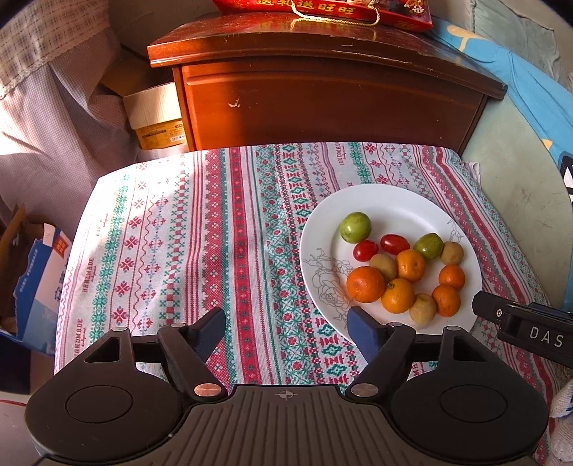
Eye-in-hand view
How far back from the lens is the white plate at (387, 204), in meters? About 0.297m from the camera.
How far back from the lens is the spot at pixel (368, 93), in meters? About 0.294m from the camera.
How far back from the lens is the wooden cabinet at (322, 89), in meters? About 0.290m from the camera.
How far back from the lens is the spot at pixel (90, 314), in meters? About 0.210m from the camera.
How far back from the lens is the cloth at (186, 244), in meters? About 0.265m from the camera.
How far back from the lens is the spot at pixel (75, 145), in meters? About 0.327m from the camera.
